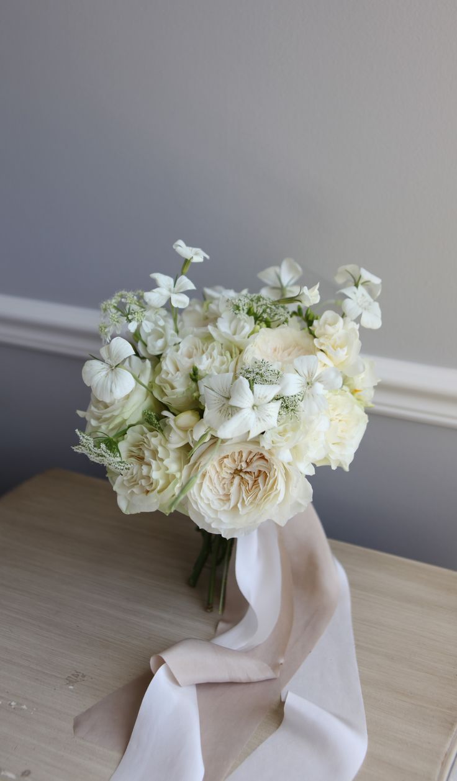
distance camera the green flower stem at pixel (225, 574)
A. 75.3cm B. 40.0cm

A

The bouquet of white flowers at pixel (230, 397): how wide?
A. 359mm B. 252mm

B

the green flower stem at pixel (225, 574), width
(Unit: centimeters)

0.5cm.

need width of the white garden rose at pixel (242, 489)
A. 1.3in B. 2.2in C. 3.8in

C

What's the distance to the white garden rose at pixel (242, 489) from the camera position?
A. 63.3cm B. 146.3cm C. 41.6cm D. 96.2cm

A

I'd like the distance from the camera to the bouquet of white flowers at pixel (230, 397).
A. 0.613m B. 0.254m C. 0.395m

A

